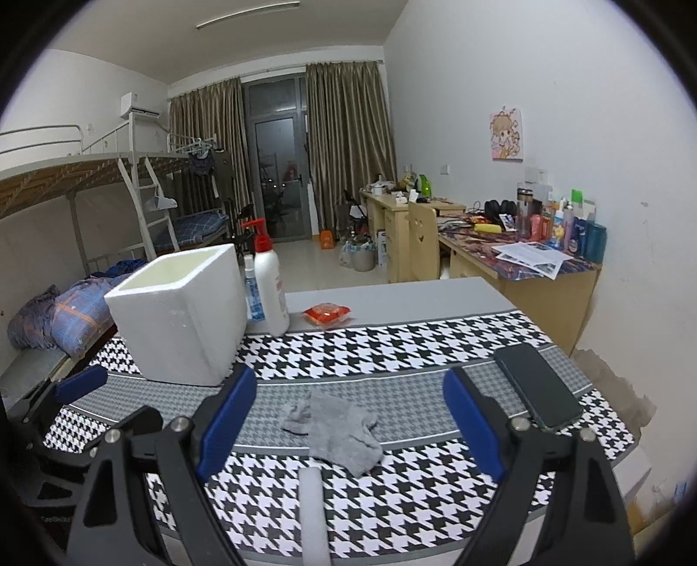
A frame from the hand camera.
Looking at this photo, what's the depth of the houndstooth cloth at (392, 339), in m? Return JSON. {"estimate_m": 0.423}
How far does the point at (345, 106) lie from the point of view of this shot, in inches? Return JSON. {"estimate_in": 121.0}
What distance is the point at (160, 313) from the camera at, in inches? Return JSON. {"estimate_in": 11.0}
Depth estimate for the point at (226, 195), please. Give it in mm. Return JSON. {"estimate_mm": 3221}
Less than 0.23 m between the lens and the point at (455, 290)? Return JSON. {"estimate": false}
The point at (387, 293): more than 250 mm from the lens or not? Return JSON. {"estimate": true}
